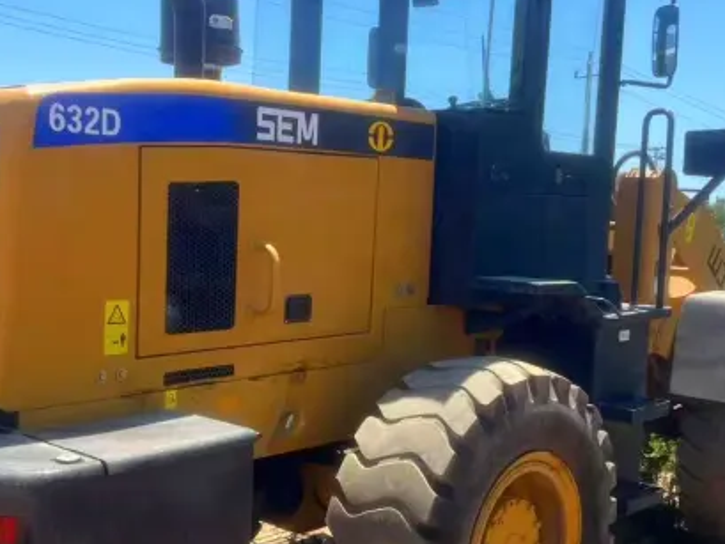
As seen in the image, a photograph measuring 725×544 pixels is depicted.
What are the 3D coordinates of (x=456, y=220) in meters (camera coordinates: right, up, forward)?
(0.38, 0.21, 4.74)

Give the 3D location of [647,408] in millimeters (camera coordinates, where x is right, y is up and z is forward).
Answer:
(1288, -617, 5297)

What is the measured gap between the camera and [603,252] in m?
5.47

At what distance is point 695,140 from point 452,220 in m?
1.51

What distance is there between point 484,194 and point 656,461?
3327 mm

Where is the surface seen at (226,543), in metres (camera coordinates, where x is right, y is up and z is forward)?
(-0.41, -0.81, 3.46)

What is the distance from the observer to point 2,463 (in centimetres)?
313

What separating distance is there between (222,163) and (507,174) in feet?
4.66

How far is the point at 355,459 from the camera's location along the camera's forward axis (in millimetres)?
3753

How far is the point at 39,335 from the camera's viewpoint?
3491 mm

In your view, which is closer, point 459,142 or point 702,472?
point 459,142

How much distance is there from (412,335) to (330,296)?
531 mm

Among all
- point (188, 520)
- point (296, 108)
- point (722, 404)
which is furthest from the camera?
point (722, 404)

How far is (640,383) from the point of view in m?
5.44

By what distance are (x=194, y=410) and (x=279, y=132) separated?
100cm

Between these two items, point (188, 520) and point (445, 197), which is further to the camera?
point (445, 197)

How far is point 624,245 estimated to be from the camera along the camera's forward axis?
6.06 metres

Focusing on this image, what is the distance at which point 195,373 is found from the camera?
388 centimetres

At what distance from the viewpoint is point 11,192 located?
11.2 feet

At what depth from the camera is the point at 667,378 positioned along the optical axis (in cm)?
642

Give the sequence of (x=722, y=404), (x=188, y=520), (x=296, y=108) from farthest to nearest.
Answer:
1. (x=722, y=404)
2. (x=296, y=108)
3. (x=188, y=520)

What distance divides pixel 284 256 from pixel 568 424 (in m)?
1.18

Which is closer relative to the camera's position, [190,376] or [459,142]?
[190,376]
